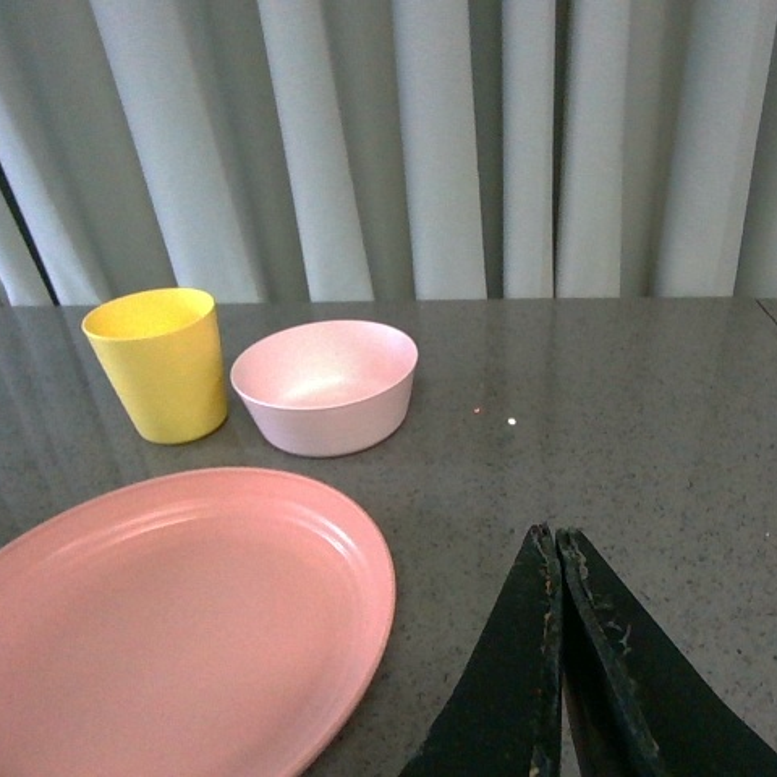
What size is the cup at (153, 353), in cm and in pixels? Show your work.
Physical size ≈ 10.1 cm
Opposite edges: (146, 291), (164, 443)
Size in pixels = √((164 - 146)² + (443 - 291)²) = 153 px
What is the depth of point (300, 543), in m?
0.329
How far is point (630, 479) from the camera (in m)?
0.386
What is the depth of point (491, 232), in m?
0.608
